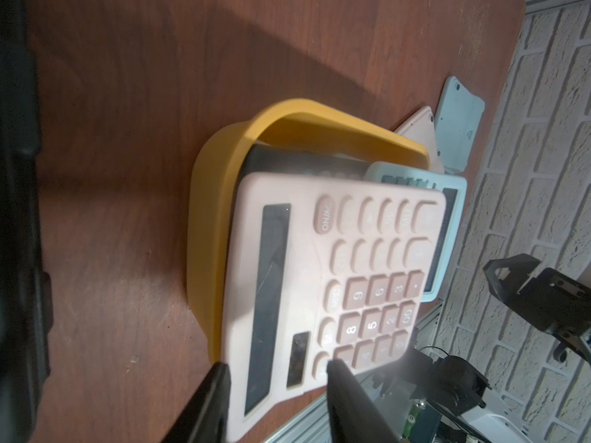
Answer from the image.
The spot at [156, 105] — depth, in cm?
13.6 cm
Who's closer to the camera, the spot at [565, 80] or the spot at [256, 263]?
the spot at [256, 263]
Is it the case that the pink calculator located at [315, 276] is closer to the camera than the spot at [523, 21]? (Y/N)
Y
